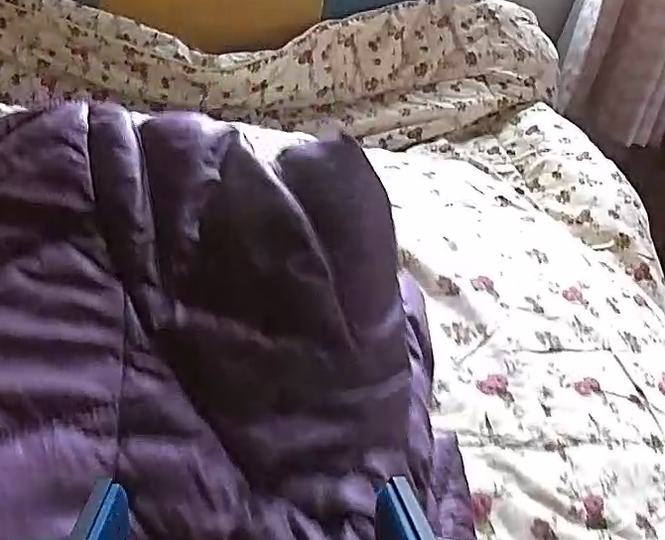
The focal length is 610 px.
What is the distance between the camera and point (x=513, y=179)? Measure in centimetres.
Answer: 99.3 cm.
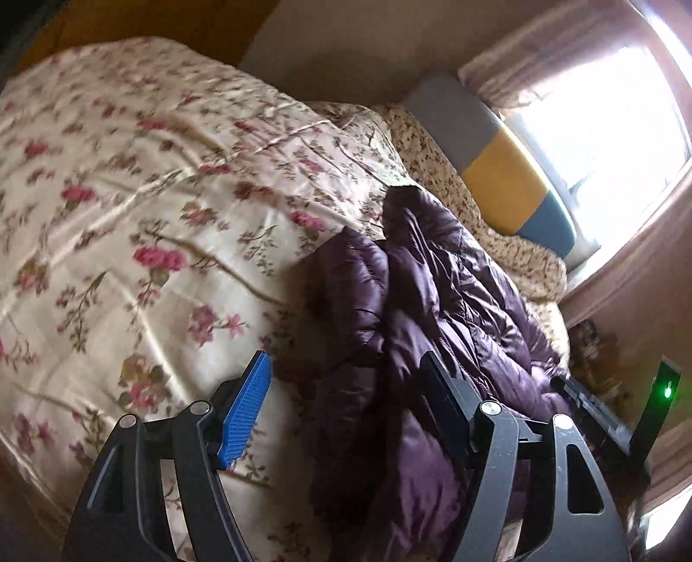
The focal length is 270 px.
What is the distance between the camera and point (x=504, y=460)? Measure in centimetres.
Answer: 4.9 cm.
